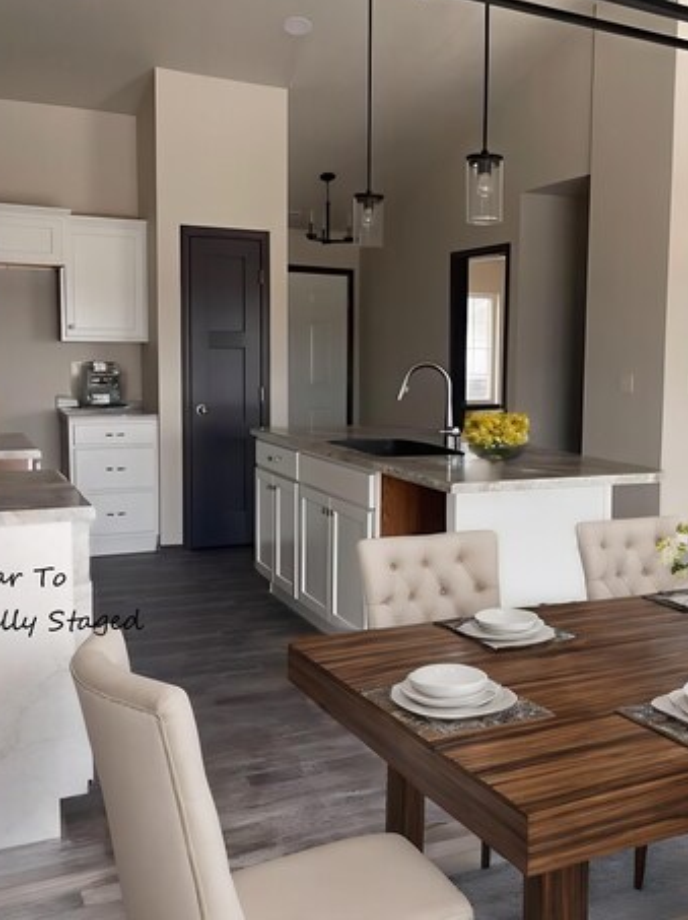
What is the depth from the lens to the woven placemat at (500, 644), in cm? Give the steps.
Opposite edges: (443, 626), (575, 636)
True size across the view ≈ 29.0 cm
Size in the image = √((575 − 443)² + (636 − 626)²) = 132 px
Focal length ≈ 970 px
Depth = focal length × true size ÷ size in the image = 970 × 29.0 ÷ 132 = 213.1 cm
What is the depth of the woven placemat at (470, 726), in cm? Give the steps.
Opposite edges: (374, 704), (552, 713)
True size across the view ≈ 29.8 cm
Size in the image = √((552 − 374)² + (713 − 704)²) = 178 px
Depth = focal length × true size ÷ size in the image = 970 × 29.8 ÷ 178 = 162.4 cm
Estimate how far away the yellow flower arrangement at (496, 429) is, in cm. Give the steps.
Opposite edges: (463, 429), (530, 429)
True size across the view ≈ 26.7 cm
Size in the image = 530 − 463 = 67 px
Depth = focal length × true size ÷ size in the image = 970 × 26.7 ÷ 67 = 386.6 cm
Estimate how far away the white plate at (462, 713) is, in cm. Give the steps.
Opposite edges: (390, 701), (519, 700)
True size across the view ≈ 21.9 cm
Size in the image = √((519 − 390)² + (701 − 700)²) = 129 px
Depth = focal length × true size ÷ size in the image = 970 × 21.9 ÷ 129 = 164.7 cm
